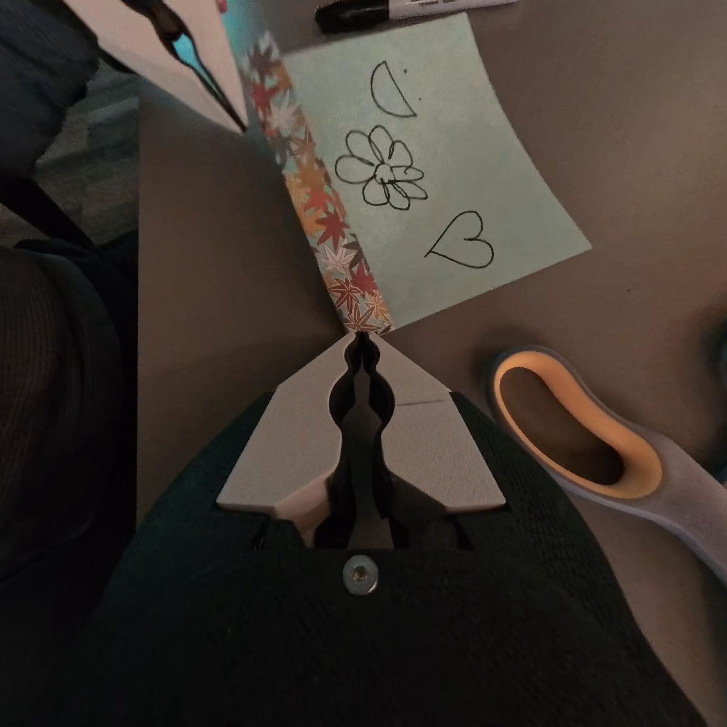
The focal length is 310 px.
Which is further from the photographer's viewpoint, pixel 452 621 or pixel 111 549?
pixel 111 549

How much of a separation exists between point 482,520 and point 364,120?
0.229m

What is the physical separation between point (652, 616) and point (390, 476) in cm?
12.6

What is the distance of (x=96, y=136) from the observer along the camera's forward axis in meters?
1.474

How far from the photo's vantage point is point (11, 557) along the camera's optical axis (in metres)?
0.242

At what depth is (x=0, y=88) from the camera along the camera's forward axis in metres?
0.211

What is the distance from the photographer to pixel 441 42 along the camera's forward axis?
20.1 cm

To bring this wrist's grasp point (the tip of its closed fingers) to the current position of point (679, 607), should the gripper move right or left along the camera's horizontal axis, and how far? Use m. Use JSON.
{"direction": "right", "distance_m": 0.115}

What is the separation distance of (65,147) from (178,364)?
2.169m

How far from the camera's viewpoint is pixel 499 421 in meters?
0.129

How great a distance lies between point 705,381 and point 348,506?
0.162 meters

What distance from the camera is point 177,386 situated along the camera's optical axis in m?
0.165

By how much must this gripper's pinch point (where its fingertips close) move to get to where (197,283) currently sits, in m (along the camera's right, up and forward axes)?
(-0.098, 0.034, 0.027)

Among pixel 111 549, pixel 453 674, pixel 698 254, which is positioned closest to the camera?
pixel 453 674

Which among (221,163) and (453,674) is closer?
(453,674)

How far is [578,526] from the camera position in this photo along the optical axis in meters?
0.061

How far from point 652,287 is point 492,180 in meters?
0.095

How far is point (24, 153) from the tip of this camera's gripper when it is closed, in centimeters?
33.8

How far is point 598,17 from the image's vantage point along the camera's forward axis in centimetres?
18.7

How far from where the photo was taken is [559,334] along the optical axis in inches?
5.62

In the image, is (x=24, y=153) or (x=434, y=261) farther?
(x=24, y=153)

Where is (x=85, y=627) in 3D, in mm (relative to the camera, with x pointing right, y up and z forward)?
(-176, -167, 194)

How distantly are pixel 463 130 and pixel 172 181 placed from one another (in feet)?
0.622

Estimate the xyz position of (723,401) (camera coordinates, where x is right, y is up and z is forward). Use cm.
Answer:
(14.9, -1.6, 12.6)

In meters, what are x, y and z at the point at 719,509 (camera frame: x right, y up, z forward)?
(0.123, -0.050, 0.105)

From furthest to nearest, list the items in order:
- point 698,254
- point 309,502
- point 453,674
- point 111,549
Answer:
point 111,549, point 698,254, point 309,502, point 453,674

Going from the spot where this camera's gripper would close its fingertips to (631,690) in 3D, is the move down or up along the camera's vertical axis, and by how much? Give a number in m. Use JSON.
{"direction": "down", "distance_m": 0.055}
